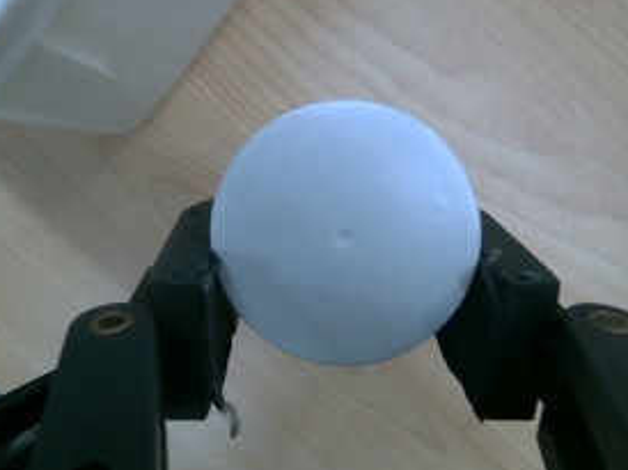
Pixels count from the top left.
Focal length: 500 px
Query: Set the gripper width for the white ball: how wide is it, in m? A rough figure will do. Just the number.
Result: 0.04
